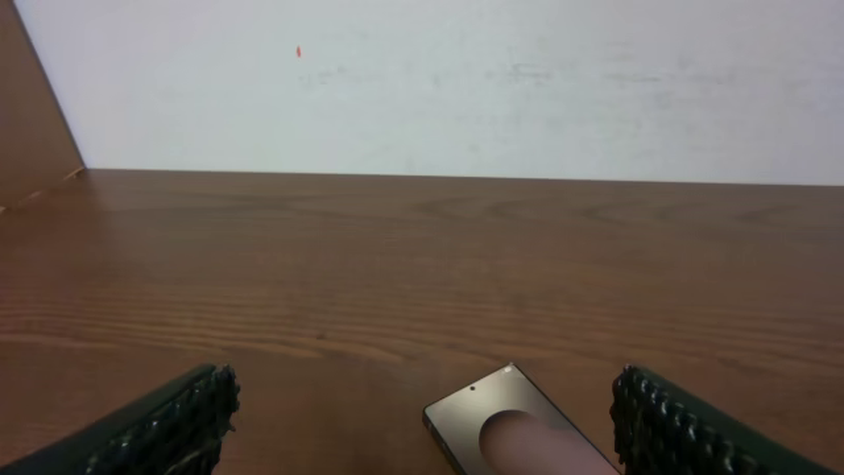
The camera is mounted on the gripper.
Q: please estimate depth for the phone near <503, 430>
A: 26.0 centimetres.
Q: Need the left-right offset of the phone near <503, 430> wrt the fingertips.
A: Right by 4.8 centimetres.
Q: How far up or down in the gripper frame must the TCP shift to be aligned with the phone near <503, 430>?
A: Down by 14.8 centimetres.
